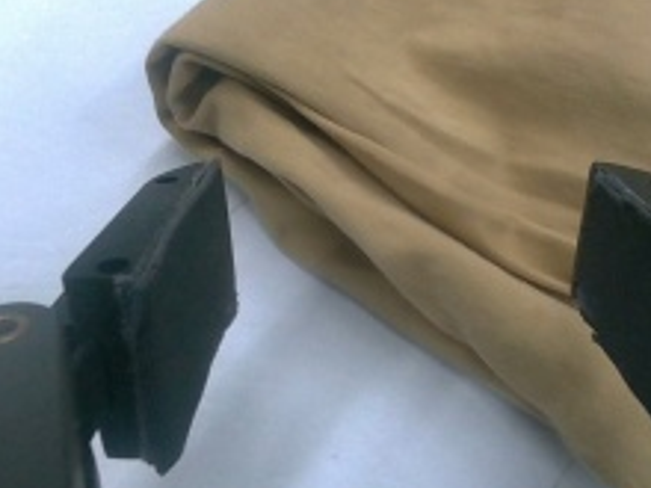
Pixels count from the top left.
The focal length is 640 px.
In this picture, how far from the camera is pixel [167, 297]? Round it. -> 3 in
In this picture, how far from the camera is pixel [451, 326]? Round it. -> 5 in
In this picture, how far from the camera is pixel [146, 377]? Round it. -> 3 in
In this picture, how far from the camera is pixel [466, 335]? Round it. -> 5 in
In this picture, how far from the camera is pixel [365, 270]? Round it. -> 6 in
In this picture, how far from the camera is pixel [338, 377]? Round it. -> 5 in
